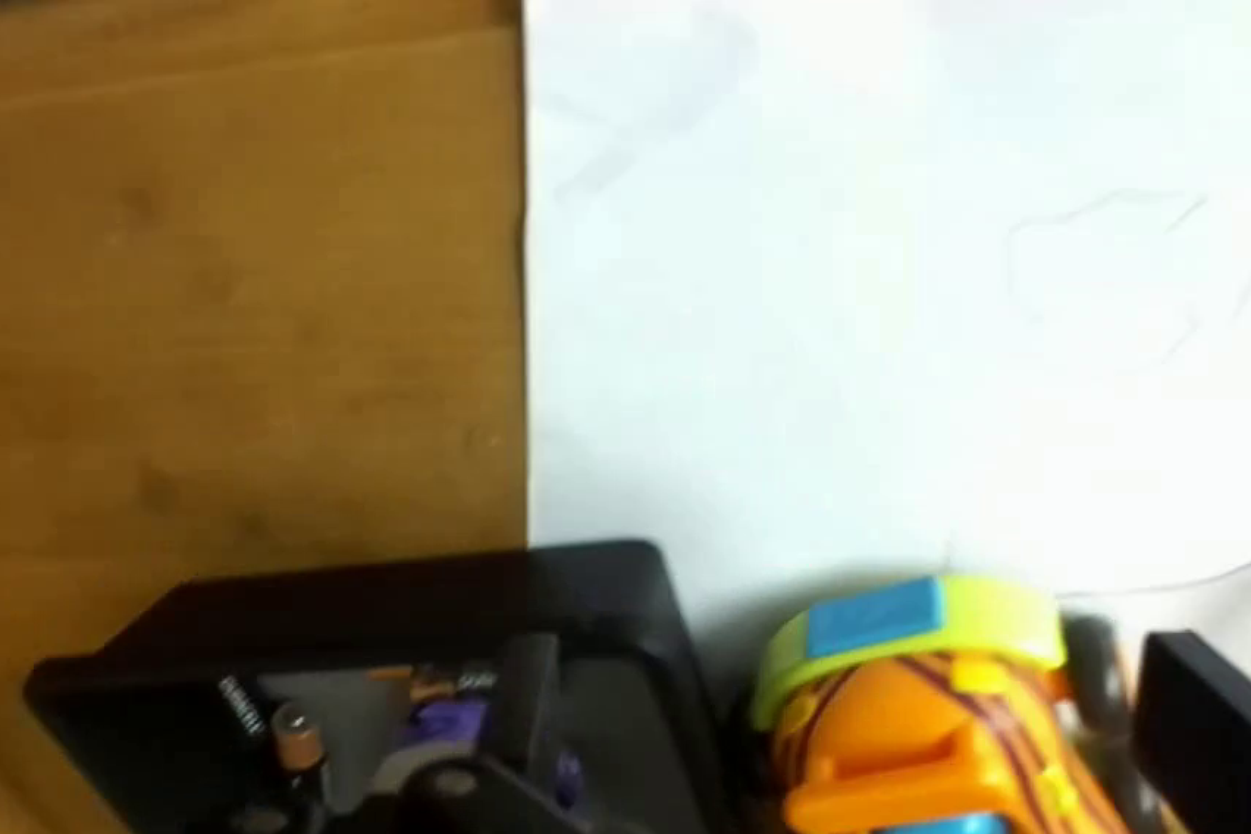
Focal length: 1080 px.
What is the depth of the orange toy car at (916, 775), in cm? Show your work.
Actual size ≈ 6.2 cm
Endpoints: (782, 817), (1065, 729)
Apparent size = √((1065 - 782)² + (817 - 729)²) = 296 px
Depth = focal length × actual size / apparent size = 1080 × 6.2 / 296 = 22.6 cm
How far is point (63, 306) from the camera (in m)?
0.25
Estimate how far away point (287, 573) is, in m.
0.29
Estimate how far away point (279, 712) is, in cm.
30.6
